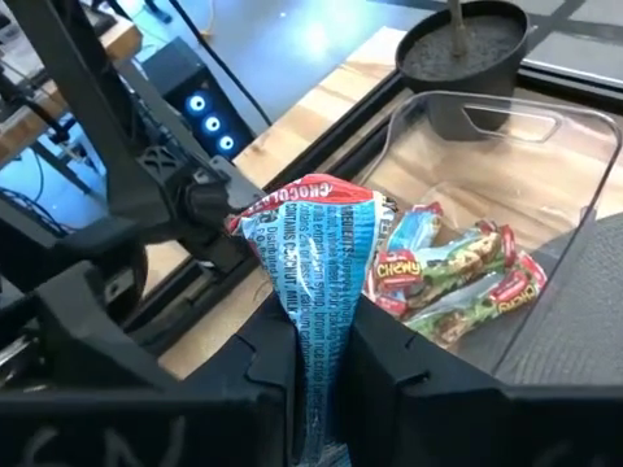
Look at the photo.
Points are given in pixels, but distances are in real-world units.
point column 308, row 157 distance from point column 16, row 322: 0.42 meters
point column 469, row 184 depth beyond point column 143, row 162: 0.09 meters
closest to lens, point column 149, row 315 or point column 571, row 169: Point column 571, row 169
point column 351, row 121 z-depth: 0.54 meters
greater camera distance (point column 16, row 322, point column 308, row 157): Point column 308, row 157
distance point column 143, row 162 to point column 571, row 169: 0.39 meters
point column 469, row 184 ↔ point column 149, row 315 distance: 0.39 meters
